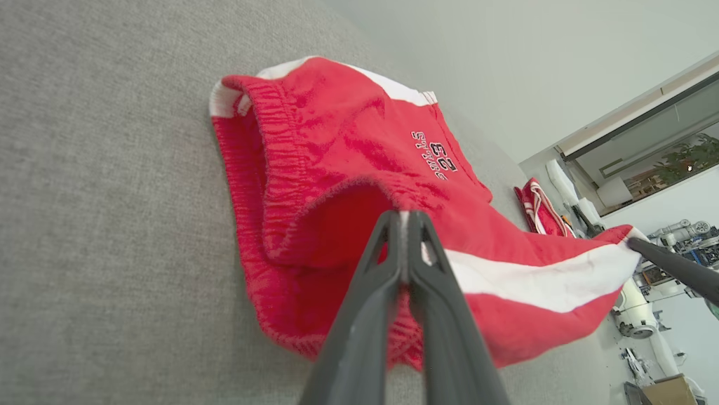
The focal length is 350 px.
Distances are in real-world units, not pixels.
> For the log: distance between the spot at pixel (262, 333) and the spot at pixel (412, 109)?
Around 27.5 cm.
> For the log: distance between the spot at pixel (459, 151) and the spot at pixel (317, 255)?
Around 28.8 cm.
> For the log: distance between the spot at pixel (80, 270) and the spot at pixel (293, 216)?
Around 7.8 cm.
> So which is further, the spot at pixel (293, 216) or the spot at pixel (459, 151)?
The spot at pixel (459, 151).
